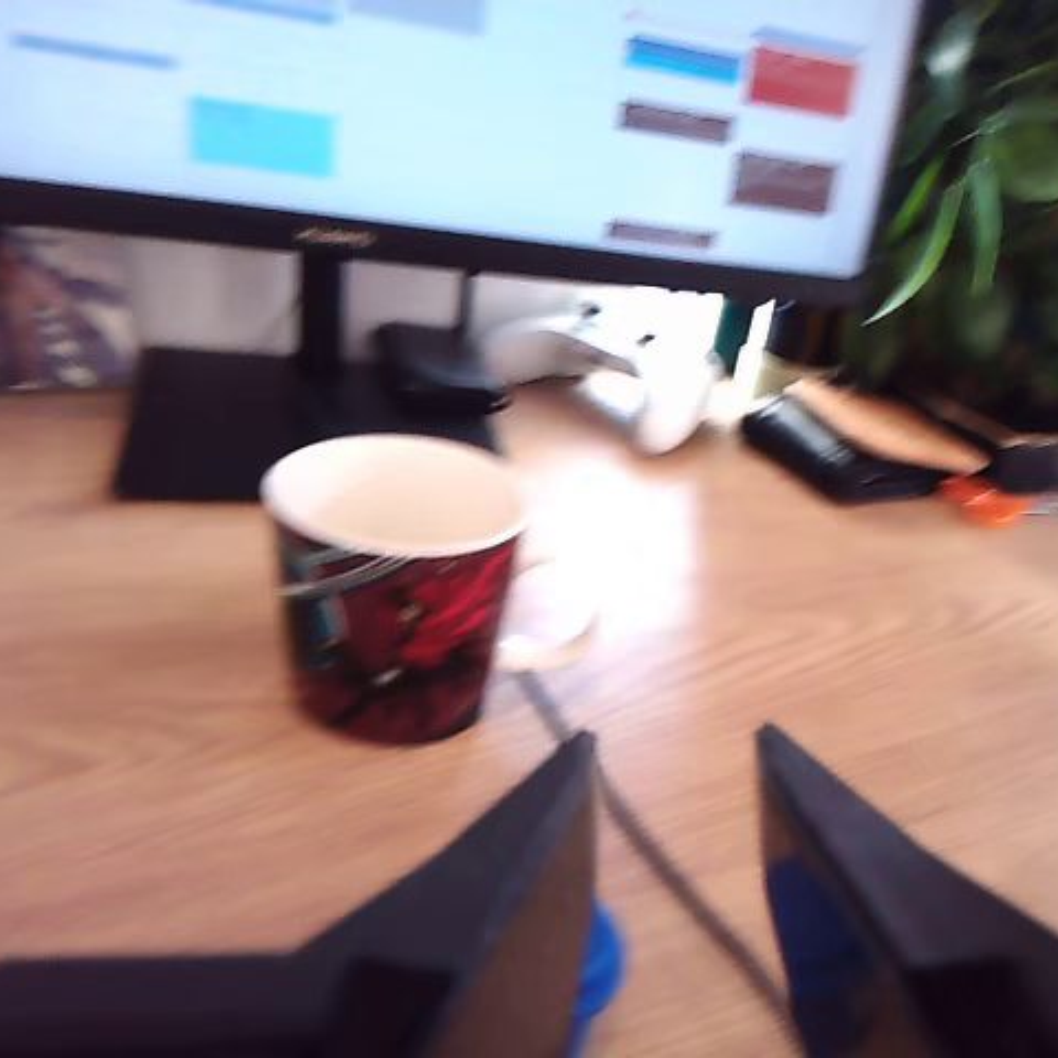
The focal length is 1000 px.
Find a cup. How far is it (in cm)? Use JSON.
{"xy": [400, 580], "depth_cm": 28.5}
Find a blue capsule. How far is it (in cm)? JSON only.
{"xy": [602, 970], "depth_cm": 21.6}
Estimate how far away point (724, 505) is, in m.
0.536
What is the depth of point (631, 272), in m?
0.492
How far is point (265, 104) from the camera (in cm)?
41.1
